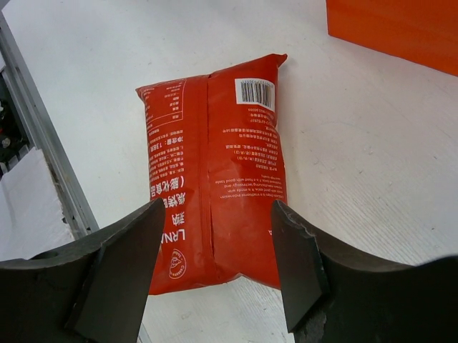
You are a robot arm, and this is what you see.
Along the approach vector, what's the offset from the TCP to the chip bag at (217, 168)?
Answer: ~8.3 centimetres
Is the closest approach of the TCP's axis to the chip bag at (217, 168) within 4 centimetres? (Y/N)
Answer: N
